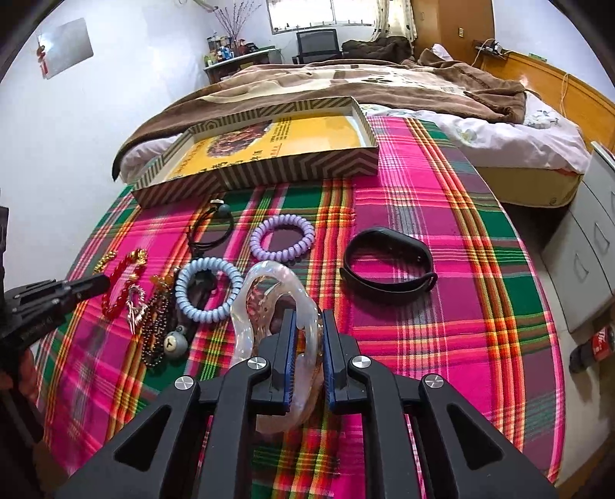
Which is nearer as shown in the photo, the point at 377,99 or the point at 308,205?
the point at 308,205

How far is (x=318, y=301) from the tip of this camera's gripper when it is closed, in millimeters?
30

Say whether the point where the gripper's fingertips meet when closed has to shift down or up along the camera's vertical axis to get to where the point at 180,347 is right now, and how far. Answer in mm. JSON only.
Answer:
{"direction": "down", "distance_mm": 25}

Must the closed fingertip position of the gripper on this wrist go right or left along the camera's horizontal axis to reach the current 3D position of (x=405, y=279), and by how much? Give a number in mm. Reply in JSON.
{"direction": "right", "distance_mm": 70}

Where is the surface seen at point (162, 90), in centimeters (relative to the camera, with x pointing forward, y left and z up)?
(130.0, 116.6, 137.3)

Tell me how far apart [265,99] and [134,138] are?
49.6 centimetres

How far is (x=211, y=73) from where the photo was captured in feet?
5.939

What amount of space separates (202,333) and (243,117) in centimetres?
40.3

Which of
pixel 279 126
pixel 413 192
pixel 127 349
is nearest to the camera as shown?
pixel 127 349

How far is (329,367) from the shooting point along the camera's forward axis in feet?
0.255

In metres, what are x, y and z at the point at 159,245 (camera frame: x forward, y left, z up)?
(0.223, 0.159, 0.014)

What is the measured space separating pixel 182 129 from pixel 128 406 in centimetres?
76.1

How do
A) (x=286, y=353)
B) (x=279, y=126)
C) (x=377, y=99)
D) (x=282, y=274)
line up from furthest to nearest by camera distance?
(x=377, y=99)
(x=279, y=126)
(x=282, y=274)
(x=286, y=353)

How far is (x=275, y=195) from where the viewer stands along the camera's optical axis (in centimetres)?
23.9

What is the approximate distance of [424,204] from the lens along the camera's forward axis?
20.0cm

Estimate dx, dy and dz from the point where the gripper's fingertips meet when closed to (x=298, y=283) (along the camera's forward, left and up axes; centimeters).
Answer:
(-0.5, 0.5, 2.3)

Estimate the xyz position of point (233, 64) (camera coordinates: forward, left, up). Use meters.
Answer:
(1.816, 0.765, 2.070)

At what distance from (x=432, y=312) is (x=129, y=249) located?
0.315 m

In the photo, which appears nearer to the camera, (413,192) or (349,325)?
(349,325)

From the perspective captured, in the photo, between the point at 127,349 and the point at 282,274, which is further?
the point at 127,349

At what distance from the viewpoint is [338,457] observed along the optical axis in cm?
9.2

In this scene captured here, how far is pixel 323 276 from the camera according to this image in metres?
0.168

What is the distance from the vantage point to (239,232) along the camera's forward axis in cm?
21.2

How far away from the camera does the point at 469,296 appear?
0.137m

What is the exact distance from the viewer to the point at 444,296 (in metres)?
0.142

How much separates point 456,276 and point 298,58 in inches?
106.39
